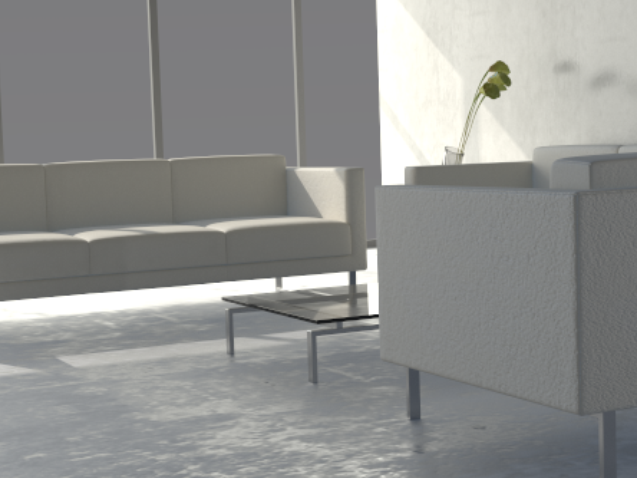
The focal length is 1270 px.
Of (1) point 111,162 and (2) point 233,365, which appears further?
(1) point 111,162

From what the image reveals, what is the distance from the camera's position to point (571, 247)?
2.47 m

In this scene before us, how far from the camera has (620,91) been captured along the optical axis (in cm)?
534

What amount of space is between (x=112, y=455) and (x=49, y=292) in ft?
6.56

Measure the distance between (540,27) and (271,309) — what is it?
2.47m

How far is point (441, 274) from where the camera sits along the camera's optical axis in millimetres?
2901

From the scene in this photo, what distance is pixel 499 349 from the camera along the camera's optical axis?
8.89ft

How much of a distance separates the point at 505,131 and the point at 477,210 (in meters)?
3.43

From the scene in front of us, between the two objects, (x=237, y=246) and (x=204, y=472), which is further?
(x=237, y=246)

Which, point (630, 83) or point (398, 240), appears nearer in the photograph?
point (398, 240)

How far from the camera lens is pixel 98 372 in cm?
405

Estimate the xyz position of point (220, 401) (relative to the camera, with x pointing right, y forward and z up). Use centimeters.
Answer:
(-27, 353, -45)

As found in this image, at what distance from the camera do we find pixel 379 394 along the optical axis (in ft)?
11.6

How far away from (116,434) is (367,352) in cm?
128

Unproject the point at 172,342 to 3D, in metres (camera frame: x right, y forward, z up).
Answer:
(-0.53, 4.62, -0.38)

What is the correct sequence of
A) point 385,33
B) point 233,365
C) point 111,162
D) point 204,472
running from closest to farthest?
point 204,472 → point 233,365 → point 111,162 → point 385,33

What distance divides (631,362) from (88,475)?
1181 millimetres

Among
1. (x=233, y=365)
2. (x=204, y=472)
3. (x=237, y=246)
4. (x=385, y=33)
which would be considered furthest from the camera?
(x=385, y=33)

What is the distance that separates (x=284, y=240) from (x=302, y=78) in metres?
3.01

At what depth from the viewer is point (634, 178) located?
8.50ft

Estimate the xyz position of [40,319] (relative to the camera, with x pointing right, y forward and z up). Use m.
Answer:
(-1.17, 5.37, -0.34)

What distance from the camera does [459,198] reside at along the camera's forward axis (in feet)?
9.22

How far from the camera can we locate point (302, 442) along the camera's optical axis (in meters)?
3.00
